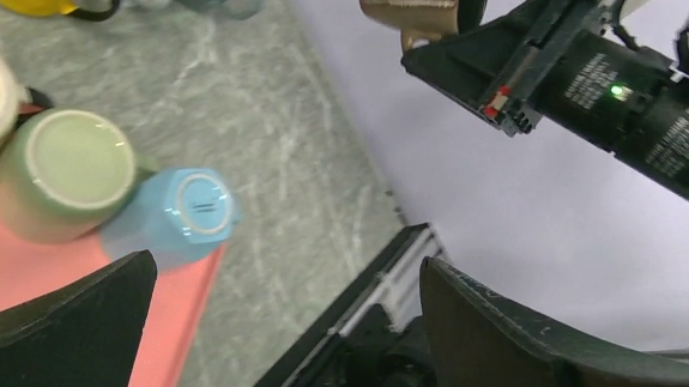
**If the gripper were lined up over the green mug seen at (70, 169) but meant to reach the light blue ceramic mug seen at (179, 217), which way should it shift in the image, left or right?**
right

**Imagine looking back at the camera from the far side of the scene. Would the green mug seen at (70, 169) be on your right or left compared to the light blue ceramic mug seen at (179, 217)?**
right

